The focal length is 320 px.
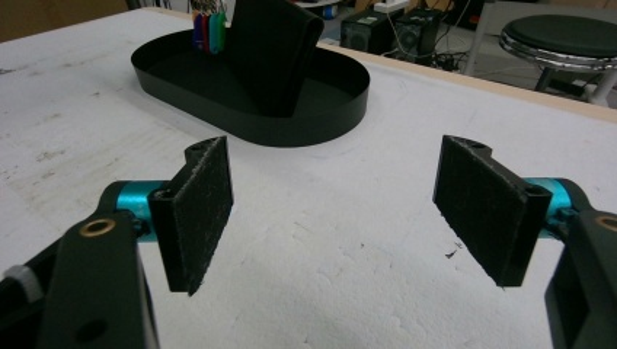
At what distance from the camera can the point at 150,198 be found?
2.93 inches

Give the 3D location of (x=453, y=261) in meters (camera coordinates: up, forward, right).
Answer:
(-0.051, 0.185, 0.085)

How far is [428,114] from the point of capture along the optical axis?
0.311 m

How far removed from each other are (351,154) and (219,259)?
13.5 centimetres

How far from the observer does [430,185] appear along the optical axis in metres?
0.234

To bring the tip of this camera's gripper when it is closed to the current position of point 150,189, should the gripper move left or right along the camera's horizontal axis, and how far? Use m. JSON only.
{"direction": "left", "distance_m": 0.051}

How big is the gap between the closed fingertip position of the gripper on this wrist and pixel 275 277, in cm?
9.0

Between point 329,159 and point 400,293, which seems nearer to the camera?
point 400,293

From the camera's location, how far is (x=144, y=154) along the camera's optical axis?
27.0 cm

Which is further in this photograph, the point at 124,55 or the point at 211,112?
the point at 124,55

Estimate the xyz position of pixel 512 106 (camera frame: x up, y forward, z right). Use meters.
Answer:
(0.068, 0.319, 0.208)

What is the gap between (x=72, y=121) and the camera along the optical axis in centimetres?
31.4

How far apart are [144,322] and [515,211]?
3.14 inches

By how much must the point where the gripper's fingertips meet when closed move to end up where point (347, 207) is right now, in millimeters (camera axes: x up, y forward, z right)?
(-16, 107, 18)

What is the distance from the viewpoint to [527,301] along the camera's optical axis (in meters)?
0.166

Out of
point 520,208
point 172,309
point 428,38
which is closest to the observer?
point 520,208

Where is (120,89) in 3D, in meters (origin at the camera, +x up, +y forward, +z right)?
(0.099, 0.366, -0.219)

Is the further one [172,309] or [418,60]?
[418,60]

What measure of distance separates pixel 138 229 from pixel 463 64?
209.4 centimetres

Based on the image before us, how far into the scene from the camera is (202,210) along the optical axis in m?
0.089

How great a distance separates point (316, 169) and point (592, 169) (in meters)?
0.215

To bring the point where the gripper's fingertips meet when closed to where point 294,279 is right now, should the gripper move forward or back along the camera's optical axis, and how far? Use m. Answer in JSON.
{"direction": "forward", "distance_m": 0.066}

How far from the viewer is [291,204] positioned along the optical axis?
0.223 metres

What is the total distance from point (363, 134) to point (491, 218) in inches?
8.22

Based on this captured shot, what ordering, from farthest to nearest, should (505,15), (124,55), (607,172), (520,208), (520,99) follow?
(505,15), (124,55), (520,99), (607,172), (520,208)

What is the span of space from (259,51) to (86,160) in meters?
0.189

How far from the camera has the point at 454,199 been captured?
0.102 m
